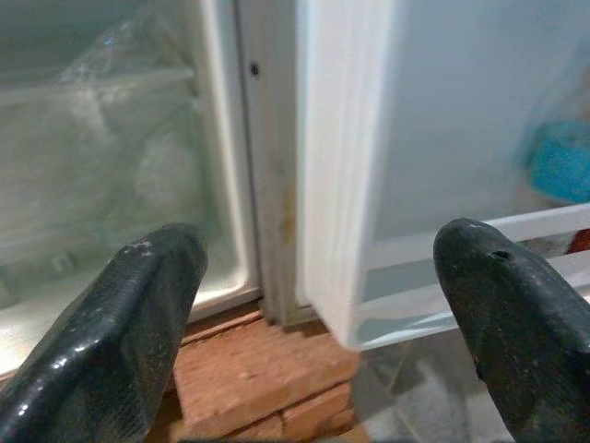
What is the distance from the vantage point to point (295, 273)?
361 mm

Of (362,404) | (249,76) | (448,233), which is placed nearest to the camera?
(448,233)

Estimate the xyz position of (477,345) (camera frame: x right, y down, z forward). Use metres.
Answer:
(0.039, 0.027, 0.080)

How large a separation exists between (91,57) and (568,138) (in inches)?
16.25

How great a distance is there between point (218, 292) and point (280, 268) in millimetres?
101

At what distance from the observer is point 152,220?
0.434 meters

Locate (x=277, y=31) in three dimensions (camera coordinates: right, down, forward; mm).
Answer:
(-13, -119, 234)

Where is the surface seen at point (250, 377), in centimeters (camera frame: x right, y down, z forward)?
(-5.2, 16.8, 40.1)

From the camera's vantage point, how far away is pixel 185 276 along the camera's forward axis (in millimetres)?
84

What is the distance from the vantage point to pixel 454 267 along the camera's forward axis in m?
0.089

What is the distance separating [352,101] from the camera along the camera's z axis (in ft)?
0.660

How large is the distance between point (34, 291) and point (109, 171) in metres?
0.168

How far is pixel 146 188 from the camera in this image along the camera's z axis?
0.407m

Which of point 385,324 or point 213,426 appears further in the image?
point 213,426

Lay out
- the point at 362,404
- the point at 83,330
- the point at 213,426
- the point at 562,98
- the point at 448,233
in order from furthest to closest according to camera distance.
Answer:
1. the point at 362,404
2. the point at 213,426
3. the point at 562,98
4. the point at 448,233
5. the point at 83,330

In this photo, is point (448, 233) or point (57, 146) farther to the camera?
point (57, 146)

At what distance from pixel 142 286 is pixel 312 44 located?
191 millimetres

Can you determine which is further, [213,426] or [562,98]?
[213,426]

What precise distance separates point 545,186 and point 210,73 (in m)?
0.309

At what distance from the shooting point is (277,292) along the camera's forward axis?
0.386 m

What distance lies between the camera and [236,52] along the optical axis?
0.860 ft

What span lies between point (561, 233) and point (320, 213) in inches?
8.08

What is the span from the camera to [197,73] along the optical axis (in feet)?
1.091
